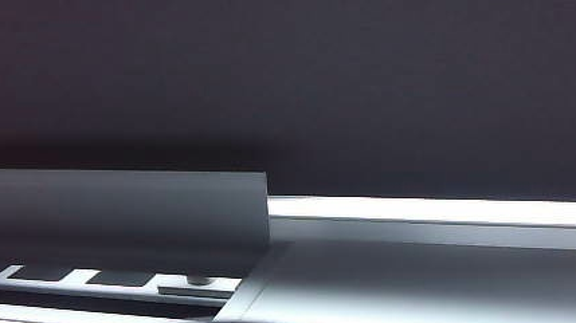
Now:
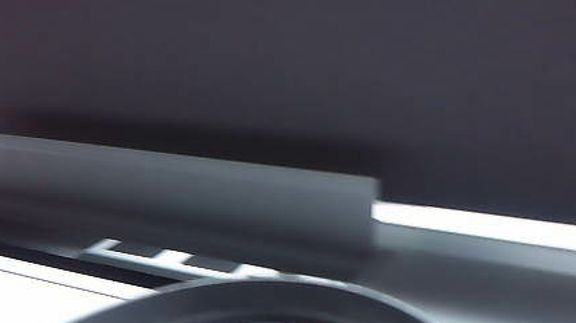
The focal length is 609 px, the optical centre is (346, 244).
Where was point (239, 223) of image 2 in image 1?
[139, 232]
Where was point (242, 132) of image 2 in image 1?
[131, 143]
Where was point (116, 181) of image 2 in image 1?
[9, 206]
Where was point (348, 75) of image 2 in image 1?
[224, 79]
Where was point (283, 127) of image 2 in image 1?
[171, 135]
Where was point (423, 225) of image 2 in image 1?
[318, 214]
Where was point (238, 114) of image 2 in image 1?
[124, 126]
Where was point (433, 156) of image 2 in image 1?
[315, 147]
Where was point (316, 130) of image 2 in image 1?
[202, 134]
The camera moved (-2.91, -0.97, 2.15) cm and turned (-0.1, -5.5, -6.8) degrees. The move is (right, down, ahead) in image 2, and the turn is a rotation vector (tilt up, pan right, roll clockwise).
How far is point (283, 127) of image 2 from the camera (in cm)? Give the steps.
Same point in image 1: (171, 135)
Lens distortion: small
Without the rotation = (171, 135) rotated by (0.1, 5.5, 6.8) degrees = (246, 120)
Disparity in x = 246 - 283 = -37 px
Pixels from centre = 246 - 346 = -100 px
Depth = (focal length * move right - pixels from centre * move ahead) / disparity = (609 * (-2.91) - (-100) * 2.15) / (-37) = (-1772.19 - (-215)) / (-37) = -1557.19 / (-37) = 42.1 cm
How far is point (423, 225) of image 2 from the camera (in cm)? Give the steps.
Same point in image 1: (318, 214)
Lens distortion: small
Without the rotation = (318, 214) rotated by (0.1, 5.5, 6.8) degrees = (380, 213)
Disparity in x = 380 - 423 = -43 px
Pixels from centre = 380 - 346 = 34 px
Depth = (focal length * move right - pixels from centre * move ahead) / disparity = (609 * (-2.91) - 34 * 2.15) / (-43) = (-1772.19 - 73.1) / (-43) = -1845.29 / (-43) = 42.9 cm
